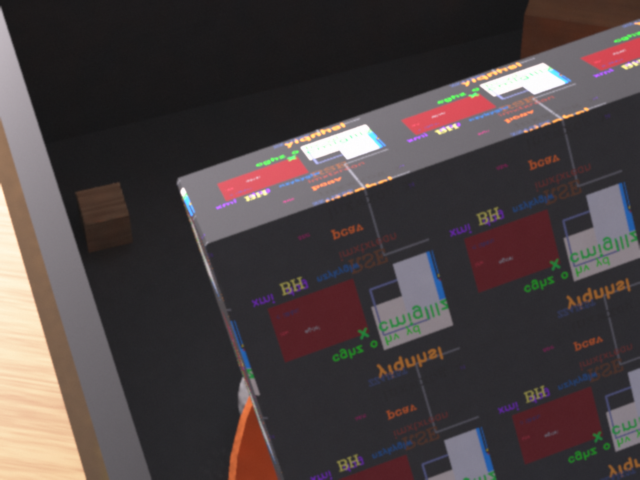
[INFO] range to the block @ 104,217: 71.7 cm
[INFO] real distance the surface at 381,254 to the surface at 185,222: 34.7 cm
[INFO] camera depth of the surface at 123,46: 74.2 cm
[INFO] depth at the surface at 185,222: 74.3 cm
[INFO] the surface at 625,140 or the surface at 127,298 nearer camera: the surface at 625,140
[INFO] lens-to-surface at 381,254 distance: 40.5 cm
